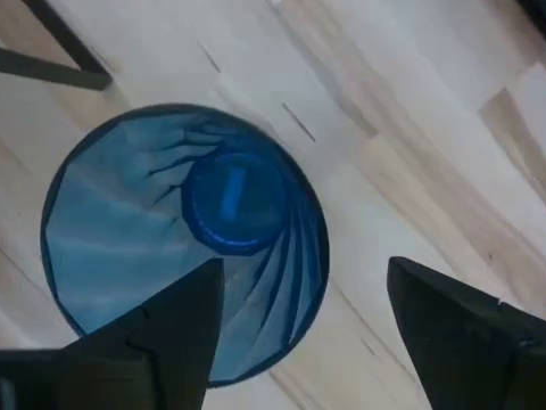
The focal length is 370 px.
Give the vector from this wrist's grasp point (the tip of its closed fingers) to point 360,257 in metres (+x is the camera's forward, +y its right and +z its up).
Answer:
(0.114, 0.043, -0.013)

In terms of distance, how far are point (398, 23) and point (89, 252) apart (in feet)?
0.625

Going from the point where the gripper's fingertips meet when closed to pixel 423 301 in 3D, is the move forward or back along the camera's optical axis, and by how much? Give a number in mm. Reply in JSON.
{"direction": "back", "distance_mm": 23}

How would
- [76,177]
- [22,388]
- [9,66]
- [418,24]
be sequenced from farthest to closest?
[418,24]
[9,66]
[76,177]
[22,388]

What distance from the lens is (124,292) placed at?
11.9 centimetres

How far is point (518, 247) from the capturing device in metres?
0.217

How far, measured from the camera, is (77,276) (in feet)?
0.377

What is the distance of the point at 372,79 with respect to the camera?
207 mm

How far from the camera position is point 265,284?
12.1 centimetres

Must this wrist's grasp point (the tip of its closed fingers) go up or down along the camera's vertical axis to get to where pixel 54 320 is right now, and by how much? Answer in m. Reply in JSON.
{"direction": "down", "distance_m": 0.058}

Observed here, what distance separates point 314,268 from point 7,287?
0.230m

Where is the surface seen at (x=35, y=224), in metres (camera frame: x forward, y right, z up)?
(0.231, -0.151, -0.013)

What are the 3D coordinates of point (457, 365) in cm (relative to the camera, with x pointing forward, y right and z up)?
(7.3, 3.7, -3.2)

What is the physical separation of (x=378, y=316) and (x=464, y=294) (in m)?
0.159

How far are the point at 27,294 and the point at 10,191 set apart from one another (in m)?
0.068

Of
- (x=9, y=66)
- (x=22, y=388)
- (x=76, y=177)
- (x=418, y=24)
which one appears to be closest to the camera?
(x=22, y=388)

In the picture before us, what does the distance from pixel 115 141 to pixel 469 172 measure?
190 mm

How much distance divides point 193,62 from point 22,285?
182 millimetres

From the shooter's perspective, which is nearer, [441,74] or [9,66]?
[9,66]

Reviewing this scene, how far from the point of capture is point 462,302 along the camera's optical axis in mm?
75

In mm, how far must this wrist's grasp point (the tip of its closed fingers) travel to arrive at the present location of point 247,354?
35

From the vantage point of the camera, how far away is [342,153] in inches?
8.44

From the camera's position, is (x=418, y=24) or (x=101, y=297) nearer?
(x=101, y=297)

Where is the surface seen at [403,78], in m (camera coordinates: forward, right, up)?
(0.206, 0.073, 0.071)

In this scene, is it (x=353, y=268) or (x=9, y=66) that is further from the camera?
(x=353, y=268)

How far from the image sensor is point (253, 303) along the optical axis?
12.0 centimetres

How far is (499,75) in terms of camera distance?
0.663 ft
